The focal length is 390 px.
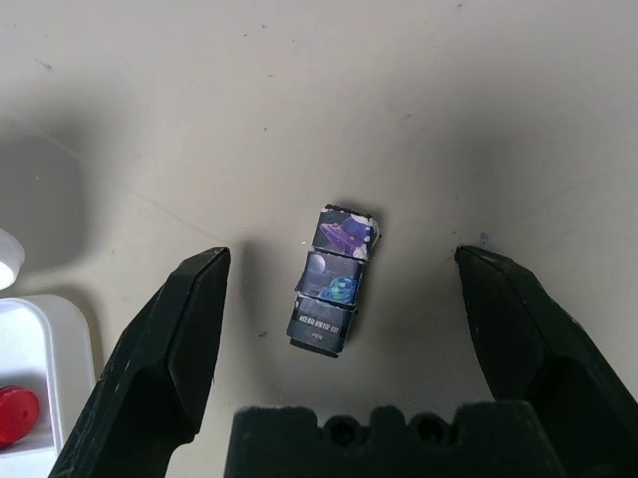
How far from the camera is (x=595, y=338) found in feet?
0.367

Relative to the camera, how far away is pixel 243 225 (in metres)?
0.133

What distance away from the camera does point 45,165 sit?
0.488ft

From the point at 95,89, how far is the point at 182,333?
0.116m

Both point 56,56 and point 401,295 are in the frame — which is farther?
point 56,56

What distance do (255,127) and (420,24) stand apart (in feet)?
0.214

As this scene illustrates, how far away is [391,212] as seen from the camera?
12.5cm

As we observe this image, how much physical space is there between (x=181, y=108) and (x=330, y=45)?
0.187ft

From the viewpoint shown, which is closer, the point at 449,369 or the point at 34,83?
the point at 449,369

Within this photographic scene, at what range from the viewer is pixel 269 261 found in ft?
0.427

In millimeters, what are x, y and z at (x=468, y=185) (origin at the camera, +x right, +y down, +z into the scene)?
(48, -17, 122)

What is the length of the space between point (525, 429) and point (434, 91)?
0.340ft

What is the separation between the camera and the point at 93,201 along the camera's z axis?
144mm

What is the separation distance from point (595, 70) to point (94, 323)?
0.184m

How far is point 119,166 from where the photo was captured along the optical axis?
14.3cm

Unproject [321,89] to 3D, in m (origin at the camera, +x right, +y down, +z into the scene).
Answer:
(0.003, -0.051, 0.133)

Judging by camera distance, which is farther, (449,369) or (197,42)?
(197,42)

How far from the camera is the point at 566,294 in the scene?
114 millimetres

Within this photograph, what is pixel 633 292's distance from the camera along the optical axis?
0.365 ft

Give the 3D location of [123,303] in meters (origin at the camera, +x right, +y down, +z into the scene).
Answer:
(-0.066, 0.022, 0.137)
